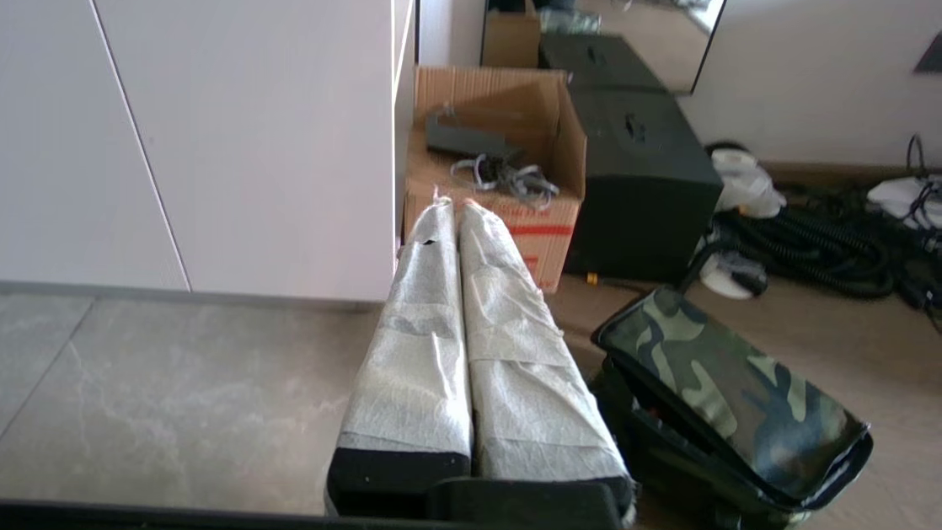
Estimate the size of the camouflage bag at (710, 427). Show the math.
True size ≈ 23.8 cm
Edge pixels: (665, 494), (761, 352)
Size in pixels = √((761 − 665)² + (494 − 352)²) = 171 px
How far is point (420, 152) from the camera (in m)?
1.061
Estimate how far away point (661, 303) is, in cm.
83.1
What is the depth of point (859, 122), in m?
1.291
